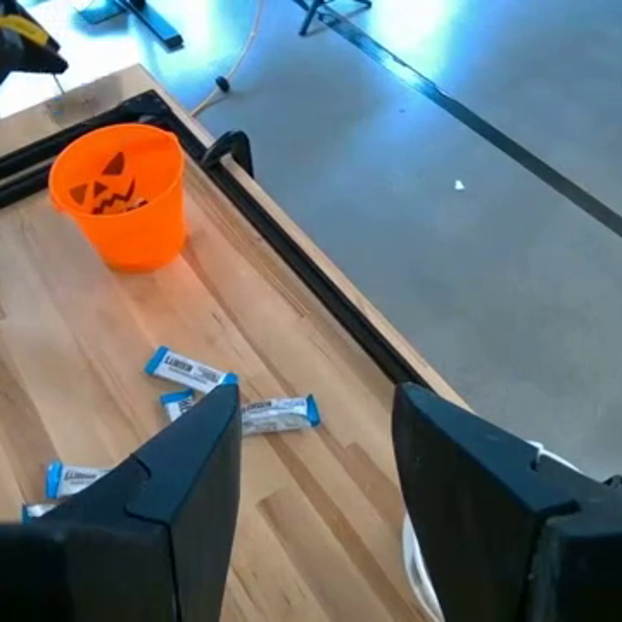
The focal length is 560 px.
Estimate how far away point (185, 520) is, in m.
0.06
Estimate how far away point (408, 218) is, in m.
1.86
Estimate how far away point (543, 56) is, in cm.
233.4
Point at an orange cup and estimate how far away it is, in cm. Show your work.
Location: (116, 171)
Endpoints: (115, 125), (118, 268)
Size in pixels = sqrt((118 - 115)^2 + (268 - 125)^2) = 143 px
True size ≈ 16.8 cm
Depth = focal length * true size / size in pixels = 560 * 16.8 / 143 = 65.8 cm
